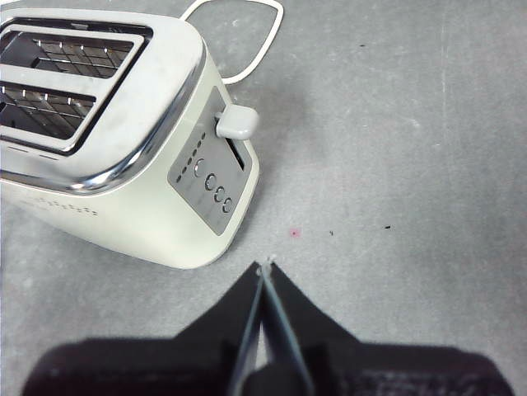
In the frame, is the button at (220, 191) to the right or to the left of the toaster at (127, 148)?
right
To narrow the gap to the toaster at (127, 148), which vertical direction should the gripper move in the picture?
up
Will the fingertips go beyond the toaster at (127, 148) if the gripper is pushed forward 2 inches? Answer yes or no.
No
Does forward motion of 10 inches put the gripper's fingertips on the near side of the point level with the button at (220, 191)? Answer yes or no.
No
